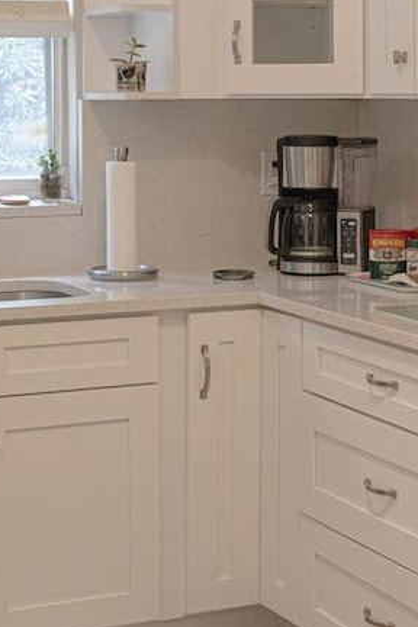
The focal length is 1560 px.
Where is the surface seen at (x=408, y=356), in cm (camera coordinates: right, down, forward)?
(41, 9, 317)

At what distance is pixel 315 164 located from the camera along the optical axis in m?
4.03

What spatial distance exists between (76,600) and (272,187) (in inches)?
51.8

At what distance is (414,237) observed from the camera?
380 centimetres

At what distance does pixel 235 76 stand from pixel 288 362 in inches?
30.0

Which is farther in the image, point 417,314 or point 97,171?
point 97,171

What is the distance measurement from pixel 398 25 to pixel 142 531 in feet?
4.46

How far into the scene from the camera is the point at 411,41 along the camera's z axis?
11.9ft

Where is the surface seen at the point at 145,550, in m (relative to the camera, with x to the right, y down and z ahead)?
(-0.15, 0.57, 3.80)

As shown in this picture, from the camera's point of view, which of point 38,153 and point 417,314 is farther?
point 38,153

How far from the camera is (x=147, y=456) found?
3774 mm

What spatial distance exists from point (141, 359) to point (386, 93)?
873 millimetres

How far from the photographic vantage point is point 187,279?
4048 mm

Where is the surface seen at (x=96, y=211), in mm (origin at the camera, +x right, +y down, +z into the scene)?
(-304, -278, 4240)

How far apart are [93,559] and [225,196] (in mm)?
1136

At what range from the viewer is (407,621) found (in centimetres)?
325

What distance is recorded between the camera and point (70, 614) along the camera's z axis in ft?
12.2

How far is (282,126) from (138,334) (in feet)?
3.19

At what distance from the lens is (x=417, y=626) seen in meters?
3.20

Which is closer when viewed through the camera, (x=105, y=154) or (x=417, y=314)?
(x=417, y=314)

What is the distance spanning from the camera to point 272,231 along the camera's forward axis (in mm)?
4117
